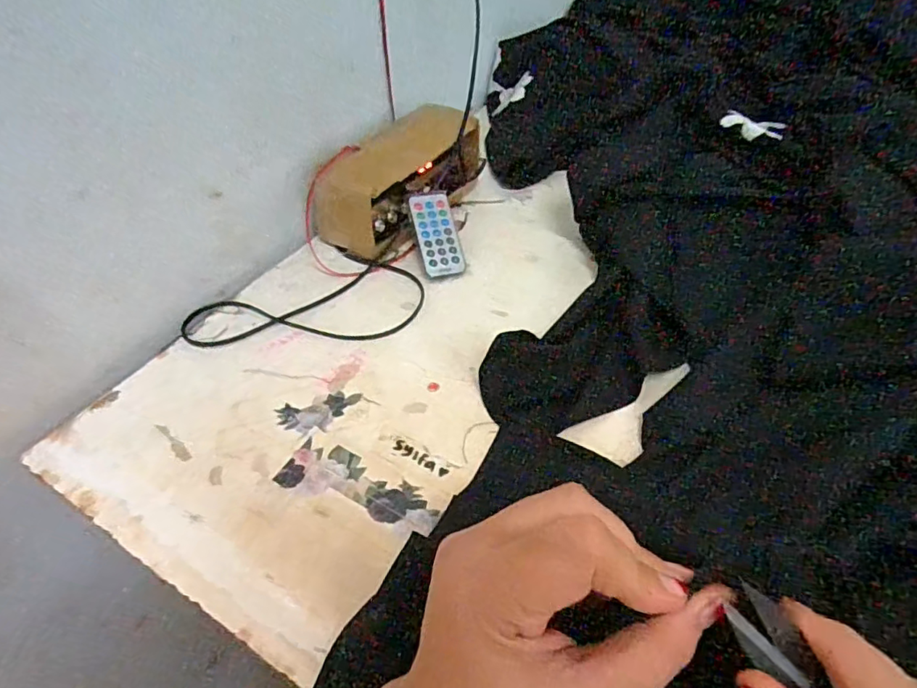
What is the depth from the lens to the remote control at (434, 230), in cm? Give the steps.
Opposite edges: (426, 194), (447, 277)
Physical span parallel to the image plane: about 8.2 cm
Span in the image = sqrt((447 - 426)^2 + (277 - 194)^2) = 86 px
Focal length: about 550 px
Depth = focal length * physical span / span in the image = 550 * 8.2 / 86 = 52.4 cm
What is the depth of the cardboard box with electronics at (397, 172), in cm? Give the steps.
Opposite edges: (321, 240), (476, 117)
Physical span parallel to the image plane: about 20.0 cm
Span in the image = sqrt((476 - 321)^2 + (240 - 117)^2) = 198 px
Depth = focal length * physical span / span in the image = 550 * 20.0 / 198 = 55.6 cm
